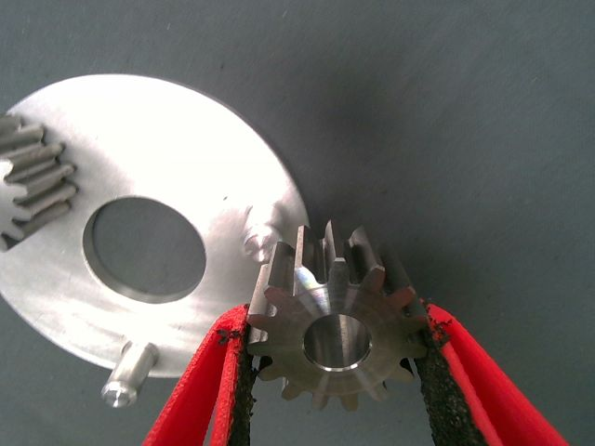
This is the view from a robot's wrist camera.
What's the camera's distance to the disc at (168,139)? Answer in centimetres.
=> approx. 12.6 cm
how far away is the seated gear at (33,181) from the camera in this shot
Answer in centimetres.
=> approx. 11.1 cm
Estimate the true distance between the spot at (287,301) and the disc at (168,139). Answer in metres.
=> approx. 0.081 m
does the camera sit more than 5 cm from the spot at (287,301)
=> yes
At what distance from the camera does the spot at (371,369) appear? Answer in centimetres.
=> approx. 8.2 cm
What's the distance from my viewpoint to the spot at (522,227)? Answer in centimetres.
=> approx. 15.0 cm
